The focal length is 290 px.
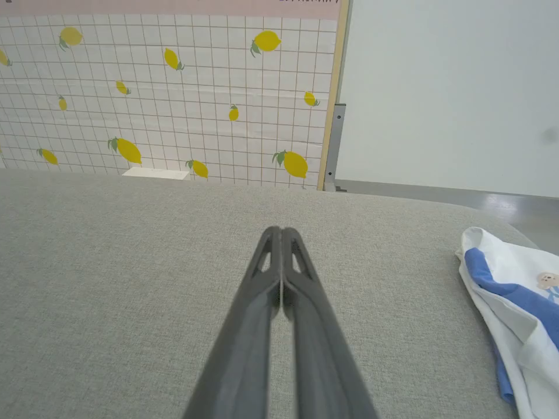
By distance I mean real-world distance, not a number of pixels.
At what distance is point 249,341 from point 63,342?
240 mm

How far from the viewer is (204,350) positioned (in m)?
0.22

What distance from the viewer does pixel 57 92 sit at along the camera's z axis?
3.005 feet

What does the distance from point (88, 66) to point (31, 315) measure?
910mm

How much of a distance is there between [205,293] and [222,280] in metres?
0.02

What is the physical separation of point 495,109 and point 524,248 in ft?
2.88

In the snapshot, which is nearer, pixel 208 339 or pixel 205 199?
pixel 208 339

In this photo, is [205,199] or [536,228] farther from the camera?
[536,228]

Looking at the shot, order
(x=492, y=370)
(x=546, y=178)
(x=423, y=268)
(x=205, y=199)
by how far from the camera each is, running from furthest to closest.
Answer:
(x=546, y=178), (x=205, y=199), (x=423, y=268), (x=492, y=370)

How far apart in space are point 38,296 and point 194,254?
145 mm

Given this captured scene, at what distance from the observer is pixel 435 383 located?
0.699 ft

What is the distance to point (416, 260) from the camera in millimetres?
333

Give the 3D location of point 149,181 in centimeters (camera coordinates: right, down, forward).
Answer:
(-21.2, -4.5, 46.5)

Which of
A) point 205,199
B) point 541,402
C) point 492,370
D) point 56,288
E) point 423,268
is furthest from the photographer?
point 205,199

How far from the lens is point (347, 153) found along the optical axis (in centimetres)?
109.7

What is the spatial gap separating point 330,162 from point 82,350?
0.98m

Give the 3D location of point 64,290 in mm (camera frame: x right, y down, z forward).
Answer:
(-202, 76, 260)

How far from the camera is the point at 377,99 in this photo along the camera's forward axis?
0.98 metres

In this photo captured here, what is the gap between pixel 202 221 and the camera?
1.196 feet

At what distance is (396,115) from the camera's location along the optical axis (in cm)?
100.9

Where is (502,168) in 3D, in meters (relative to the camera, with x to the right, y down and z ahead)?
(0.824, -0.152, 1.069)

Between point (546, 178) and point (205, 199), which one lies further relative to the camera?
point (546, 178)

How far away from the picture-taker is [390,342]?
0.781ft
